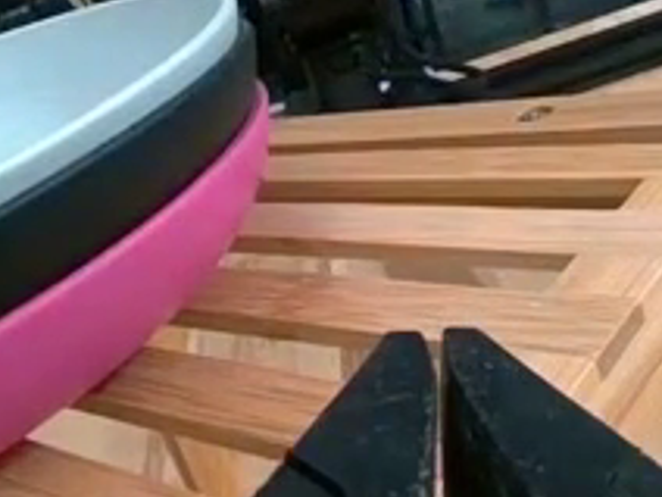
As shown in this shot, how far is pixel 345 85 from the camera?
0.75 metres

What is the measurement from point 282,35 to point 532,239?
0.59 m

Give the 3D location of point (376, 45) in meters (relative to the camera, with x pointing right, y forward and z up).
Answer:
(0.034, 0.754, 0.153)

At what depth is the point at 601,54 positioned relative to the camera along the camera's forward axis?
0.79 metres

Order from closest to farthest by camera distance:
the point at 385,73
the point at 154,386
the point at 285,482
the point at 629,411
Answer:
the point at 285,482 → the point at 629,411 → the point at 154,386 → the point at 385,73

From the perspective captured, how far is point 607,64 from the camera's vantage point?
760mm

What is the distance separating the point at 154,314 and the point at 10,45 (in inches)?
5.84

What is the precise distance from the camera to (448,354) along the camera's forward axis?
0.321 ft

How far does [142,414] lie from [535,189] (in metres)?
0.09

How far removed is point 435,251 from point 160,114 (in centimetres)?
5.7

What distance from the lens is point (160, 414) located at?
0.506 feet

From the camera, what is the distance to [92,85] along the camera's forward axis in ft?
0.83

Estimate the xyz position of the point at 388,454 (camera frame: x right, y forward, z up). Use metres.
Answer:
(0.004, 0.075, -0.015)

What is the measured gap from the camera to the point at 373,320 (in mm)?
162

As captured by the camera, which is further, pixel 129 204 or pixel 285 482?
pixel 129 204

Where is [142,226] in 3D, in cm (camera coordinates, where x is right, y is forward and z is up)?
(-2.8, 15.1, 0.3)

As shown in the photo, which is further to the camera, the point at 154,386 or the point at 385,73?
the point at 385,73

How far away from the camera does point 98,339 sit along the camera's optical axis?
150 millimetres

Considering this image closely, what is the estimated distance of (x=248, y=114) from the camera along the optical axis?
0.599 feet

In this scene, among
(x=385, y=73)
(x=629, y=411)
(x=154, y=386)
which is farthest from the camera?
(x=385, y=73)

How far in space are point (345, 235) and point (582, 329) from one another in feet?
0.22

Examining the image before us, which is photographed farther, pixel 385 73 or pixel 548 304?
pixel 385 73

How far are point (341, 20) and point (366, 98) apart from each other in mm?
61
